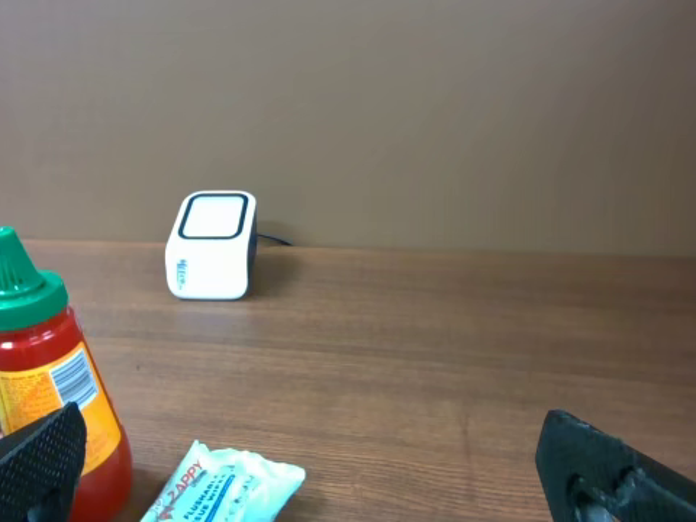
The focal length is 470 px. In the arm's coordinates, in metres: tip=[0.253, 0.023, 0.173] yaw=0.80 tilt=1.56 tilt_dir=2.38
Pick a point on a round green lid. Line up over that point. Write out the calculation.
Round green lid: at (21, 297)
Where the gripper would land: below the image
Error right in the image: about -0.138 m
Error up in the image: about 0.118 m
Image right, in the arm's axes = (cos(yaw), sin(yaw)) = (cos(0.80), sin(0.80)) = (0.697, 0.717)
Image up, in the arm's axes = (-sin(yaw), cos(yaw)) = (-0.717, 0.697)
Move = error right * image right + error up * image up = -0.138 * (0.697, 0.717) + 0.118 * (-0.717, 0.697) = (-0.181, -0.017) m
Target = tip + move = (0.253, 0.023) + (-0.181, -0.017) = (0.072, 0.006) m
Length of the move = sqrt((-0.181)^2 + (-0.017)^2) = 0.182 m
Lined up to begin with (within 0.02 m)? 0.182 >= 0.02, so no
